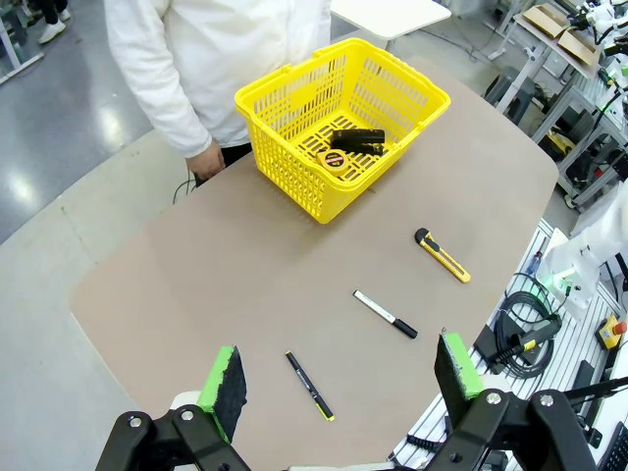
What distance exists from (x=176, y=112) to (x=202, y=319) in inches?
14.31

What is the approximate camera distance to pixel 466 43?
2863mm

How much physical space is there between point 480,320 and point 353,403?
0.302 m

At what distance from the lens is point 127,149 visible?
1687 mm

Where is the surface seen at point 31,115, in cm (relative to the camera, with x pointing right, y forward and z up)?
(-185.3, 171.5, 82.3)

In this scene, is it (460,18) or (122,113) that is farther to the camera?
(460,18)

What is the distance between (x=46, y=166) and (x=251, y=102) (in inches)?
67.72

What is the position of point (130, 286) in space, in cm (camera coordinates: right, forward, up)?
(-32.2, 56.8, -8.1)

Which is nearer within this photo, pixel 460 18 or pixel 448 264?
pixel 448 264

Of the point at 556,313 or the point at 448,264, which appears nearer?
the point at 448,264

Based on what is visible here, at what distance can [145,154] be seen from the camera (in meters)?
1.690

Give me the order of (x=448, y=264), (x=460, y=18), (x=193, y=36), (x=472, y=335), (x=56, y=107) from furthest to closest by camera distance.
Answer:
1. (x=460, y=18)
2. (x=56, y=107)
3. (x=448, y=264)
4. (x=472, y=335)
5. (x=193, y=36)

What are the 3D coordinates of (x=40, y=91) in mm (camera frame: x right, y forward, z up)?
(-1911, 1814, 1042)

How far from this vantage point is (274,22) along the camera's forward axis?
1.859ft

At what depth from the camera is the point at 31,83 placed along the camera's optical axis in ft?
6.041

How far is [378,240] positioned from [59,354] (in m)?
1.392

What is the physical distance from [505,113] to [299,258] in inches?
97.91

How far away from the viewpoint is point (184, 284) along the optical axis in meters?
0.587

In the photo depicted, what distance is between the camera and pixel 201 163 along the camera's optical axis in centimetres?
68.0

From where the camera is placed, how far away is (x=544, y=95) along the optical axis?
8.390 feet

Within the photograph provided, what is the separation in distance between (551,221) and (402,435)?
2119 mm

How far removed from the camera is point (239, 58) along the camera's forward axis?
0.585 metres

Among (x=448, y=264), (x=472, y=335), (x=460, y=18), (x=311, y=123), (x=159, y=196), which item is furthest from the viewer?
(x=460, y=18)
